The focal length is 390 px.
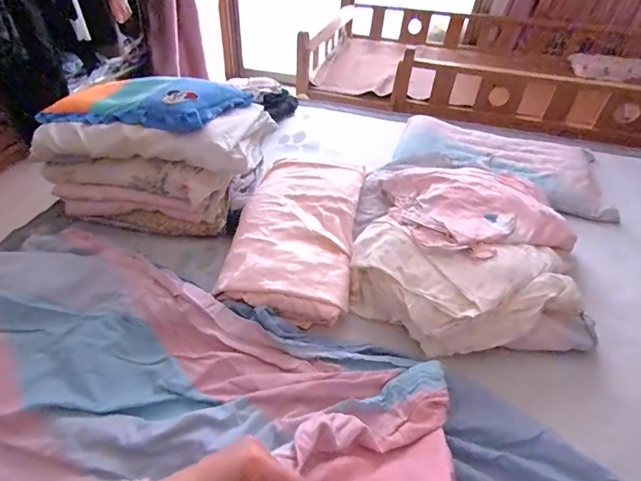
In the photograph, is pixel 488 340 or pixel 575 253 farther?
pixel 575 253

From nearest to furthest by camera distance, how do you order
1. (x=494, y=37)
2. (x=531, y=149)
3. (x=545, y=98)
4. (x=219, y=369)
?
(x=219, y=369) → (x=531, y=149) → (x=545, y=98) → (x=494, y=37)

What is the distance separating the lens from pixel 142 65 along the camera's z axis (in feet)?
7.684

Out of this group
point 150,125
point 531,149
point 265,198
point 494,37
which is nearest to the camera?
point 150,125

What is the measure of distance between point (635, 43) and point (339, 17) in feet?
5.145

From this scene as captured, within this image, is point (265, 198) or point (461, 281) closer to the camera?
point (461, 281)

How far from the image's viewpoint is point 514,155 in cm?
130.0

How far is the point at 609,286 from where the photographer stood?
36.42 inches

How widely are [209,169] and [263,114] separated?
0.936 ft

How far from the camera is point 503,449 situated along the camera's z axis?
0.627m

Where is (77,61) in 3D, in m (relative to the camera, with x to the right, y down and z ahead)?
(-1.218, -0.896, 1.902)

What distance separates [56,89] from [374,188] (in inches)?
71.30

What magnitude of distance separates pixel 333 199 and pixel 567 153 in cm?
81.4

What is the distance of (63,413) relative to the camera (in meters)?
0.631

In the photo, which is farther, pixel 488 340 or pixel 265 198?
pixel 265 198

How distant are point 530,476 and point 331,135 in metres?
1.185

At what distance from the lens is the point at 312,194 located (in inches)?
40.39

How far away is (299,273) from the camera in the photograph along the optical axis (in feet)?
2.757

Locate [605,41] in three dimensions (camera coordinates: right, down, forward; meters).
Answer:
(1.494, -1.051, 2.172)

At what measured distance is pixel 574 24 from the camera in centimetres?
217.2

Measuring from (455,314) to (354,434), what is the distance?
0.288m

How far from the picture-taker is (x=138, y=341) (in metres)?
0.727

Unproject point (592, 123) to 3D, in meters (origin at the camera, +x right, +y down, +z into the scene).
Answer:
(1.070, -0.460, 1.620)
